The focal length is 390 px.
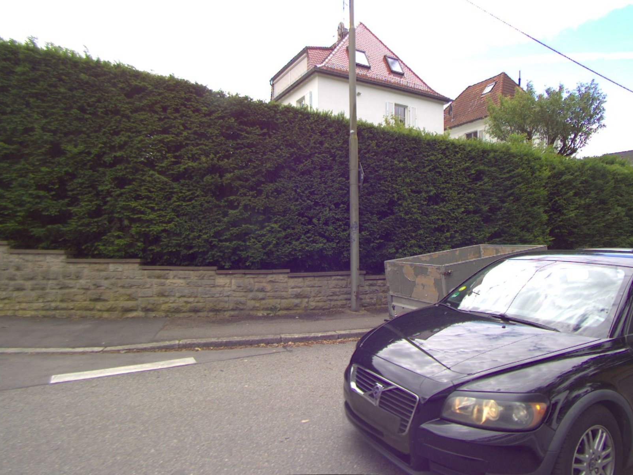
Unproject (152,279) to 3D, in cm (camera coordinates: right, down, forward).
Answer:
(-284, 70, 692)

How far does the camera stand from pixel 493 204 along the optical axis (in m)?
9.62

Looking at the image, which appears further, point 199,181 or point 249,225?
point 249,225

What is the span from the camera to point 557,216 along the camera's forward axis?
11.3 m

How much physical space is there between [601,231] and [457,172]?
7.13 meters

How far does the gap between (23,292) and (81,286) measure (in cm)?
96

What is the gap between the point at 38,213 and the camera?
711cm

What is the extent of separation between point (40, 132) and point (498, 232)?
10.2 m

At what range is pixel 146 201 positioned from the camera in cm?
686

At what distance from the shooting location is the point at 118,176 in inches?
269

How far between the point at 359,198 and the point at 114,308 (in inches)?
193

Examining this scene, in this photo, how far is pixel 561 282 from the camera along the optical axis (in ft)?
12.4

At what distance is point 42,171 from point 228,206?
3010 millimetres

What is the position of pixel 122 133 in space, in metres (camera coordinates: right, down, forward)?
(-3.16, -1.64, 6.54)

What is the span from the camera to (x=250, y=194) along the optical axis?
24.2 ft

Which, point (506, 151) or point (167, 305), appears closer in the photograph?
point (167, 305)

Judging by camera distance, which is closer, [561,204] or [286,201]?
[286,201]

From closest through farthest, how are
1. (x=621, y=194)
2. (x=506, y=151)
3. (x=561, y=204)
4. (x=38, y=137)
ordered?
(x=38, y=137)
(x=506, y=151)
(x=561, y=204)
(x=621, y=194)

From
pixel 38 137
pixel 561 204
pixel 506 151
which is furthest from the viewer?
pixel 561 204

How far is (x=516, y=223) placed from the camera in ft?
32.8

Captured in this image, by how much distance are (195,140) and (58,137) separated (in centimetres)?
220

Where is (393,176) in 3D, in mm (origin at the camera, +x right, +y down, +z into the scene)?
(1651, -1258, 8330)

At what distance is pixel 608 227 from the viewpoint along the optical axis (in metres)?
12.6
